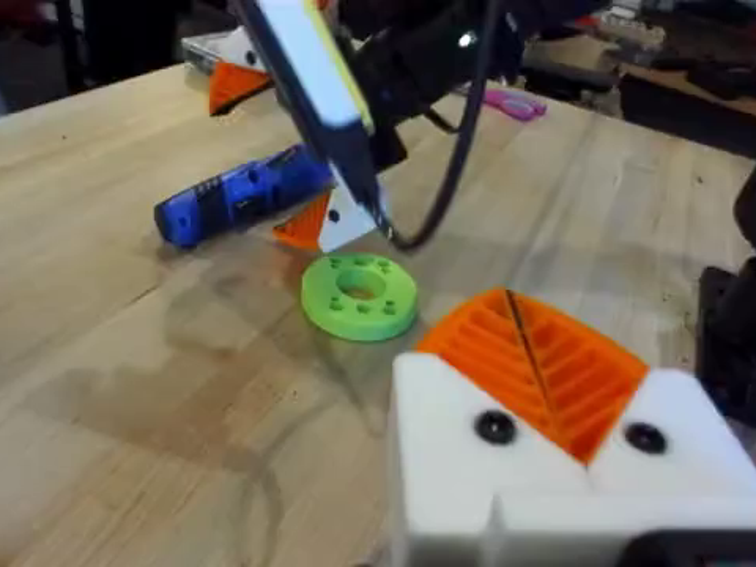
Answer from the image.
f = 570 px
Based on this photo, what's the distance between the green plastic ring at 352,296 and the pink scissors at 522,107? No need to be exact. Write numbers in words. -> five hundred thirty-eight millimetres
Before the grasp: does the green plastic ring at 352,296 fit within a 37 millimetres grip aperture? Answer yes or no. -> no
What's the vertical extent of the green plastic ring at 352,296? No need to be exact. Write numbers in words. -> twenty-one millimetres
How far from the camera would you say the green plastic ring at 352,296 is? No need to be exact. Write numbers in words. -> four hundred forty-three millimetres
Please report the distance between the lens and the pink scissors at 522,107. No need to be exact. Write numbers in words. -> eight hundred forty-one millimetres
